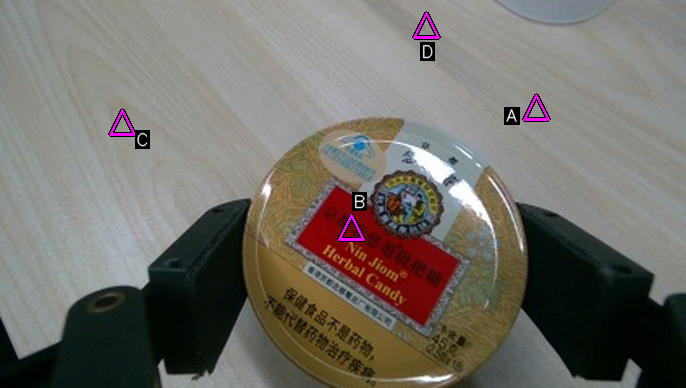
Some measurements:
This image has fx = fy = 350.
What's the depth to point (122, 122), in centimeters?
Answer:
14.5
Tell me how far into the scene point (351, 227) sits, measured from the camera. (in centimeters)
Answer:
7.9
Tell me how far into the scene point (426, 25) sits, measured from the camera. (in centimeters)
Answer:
15.9
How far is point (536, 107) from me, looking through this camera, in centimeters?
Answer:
14.2
